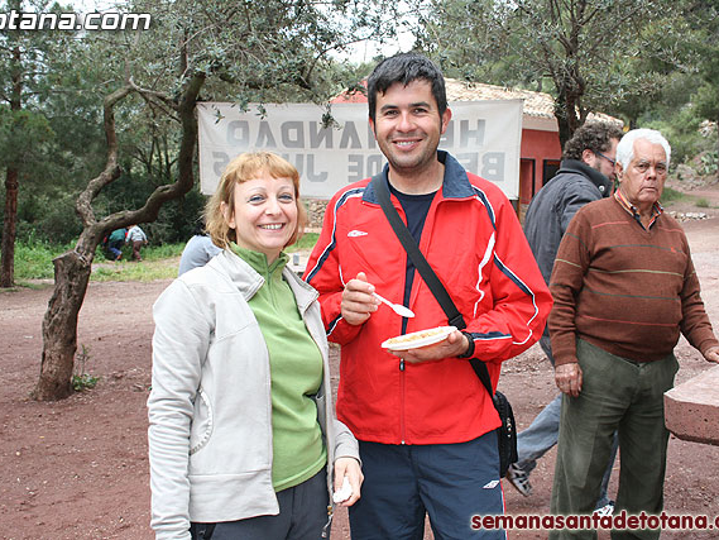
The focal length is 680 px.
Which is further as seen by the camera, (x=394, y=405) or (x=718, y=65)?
(x=718, y=65)

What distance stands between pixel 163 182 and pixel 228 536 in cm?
2400

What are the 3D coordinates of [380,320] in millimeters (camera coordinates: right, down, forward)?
(71, 168, 2247)

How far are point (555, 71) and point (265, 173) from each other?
4.84 meters

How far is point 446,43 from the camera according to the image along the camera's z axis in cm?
584

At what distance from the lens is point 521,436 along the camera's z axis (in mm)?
4082

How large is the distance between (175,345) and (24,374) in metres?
6.55

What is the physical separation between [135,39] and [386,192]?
512 centimetres

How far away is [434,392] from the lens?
222 cm

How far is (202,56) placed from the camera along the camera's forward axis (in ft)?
18.0

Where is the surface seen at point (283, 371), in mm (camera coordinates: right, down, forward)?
(-214, 286, 1920)

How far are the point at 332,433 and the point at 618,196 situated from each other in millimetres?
1835

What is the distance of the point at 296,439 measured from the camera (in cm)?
194

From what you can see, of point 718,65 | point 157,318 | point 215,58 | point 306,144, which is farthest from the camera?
point 718,65

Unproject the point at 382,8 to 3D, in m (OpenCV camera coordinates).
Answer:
(0.19, -2.21, 5.74)

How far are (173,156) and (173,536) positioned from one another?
1172 inches

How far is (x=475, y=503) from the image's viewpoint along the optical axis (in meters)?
2.17

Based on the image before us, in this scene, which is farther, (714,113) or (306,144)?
(714,113)

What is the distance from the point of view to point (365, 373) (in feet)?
7.54

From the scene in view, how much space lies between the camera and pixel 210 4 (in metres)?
5.40

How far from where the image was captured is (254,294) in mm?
1957

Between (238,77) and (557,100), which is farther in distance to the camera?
(557,100)

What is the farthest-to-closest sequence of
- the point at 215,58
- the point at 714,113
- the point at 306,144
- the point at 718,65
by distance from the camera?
1. the point at 714,113
2. the point at 718,65
3. the point at 306,144
4. the point at 215,58
